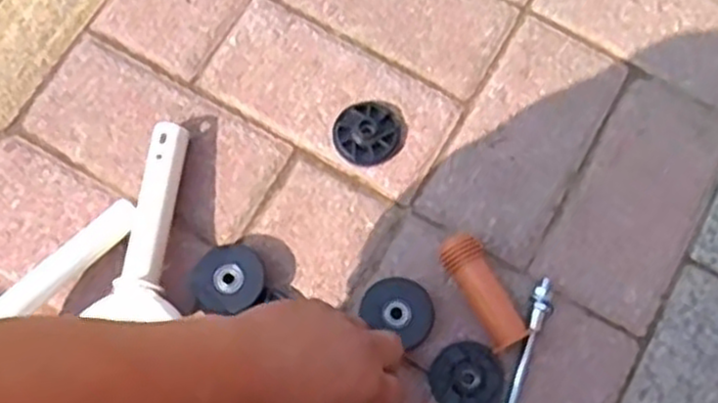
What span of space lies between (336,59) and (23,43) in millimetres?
243

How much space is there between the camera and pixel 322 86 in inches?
23.54

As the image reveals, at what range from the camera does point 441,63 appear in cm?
61.1

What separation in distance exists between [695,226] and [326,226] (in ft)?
0.93

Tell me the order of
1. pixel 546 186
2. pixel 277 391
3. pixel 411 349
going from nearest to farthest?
pixel 277 391, pixel 411 349, pixel 546 186

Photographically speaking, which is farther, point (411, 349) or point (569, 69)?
point (569, 69)

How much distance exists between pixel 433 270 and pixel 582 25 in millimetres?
240

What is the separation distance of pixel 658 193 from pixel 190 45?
38.5cm

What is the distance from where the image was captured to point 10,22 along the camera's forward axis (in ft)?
1.97

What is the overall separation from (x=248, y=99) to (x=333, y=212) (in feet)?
0.37

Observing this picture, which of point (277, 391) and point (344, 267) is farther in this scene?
point (344, 267)

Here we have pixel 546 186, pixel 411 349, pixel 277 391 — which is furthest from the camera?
pixel 546 186

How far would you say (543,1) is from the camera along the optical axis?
0.63 metres

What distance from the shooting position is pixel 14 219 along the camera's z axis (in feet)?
1.84

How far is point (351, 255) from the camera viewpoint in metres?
0.57

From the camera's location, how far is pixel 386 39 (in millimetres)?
615

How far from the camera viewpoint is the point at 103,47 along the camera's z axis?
0.60 m

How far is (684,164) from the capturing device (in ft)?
1.96

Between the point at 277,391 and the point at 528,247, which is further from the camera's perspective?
the point at 528,247

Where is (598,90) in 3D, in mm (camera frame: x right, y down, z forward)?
(191, -89, 611)

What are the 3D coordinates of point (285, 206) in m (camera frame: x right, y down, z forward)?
(-0.056, 0.004, 0.578)

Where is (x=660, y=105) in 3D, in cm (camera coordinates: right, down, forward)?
(24.1, -7.7, 61.0)

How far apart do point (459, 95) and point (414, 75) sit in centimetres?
3.9
